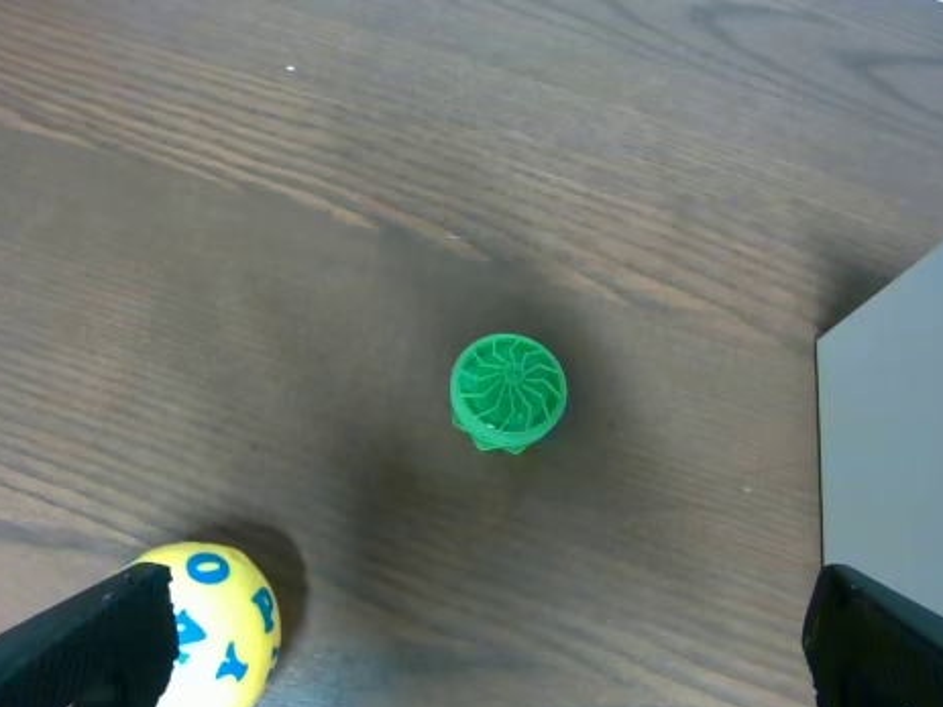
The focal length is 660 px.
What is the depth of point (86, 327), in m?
0.304
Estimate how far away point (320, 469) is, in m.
0.291
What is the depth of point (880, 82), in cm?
45.1
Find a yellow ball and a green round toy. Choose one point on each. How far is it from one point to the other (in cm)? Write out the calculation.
Yellow ball: pixel (220, 591), depth: about 21.4 cm
Green round toy: pixel (506, 379), depth: about 29.2 cm
Gap across the image: about 11.7 cm
Depth gap = 29.2 - 21.4 = 7.8 cm
Distance = sqrt(gap across the image^2 + depth gap^2) = sqrt(11.7^2 + 7.8^2) = 14.1 cm
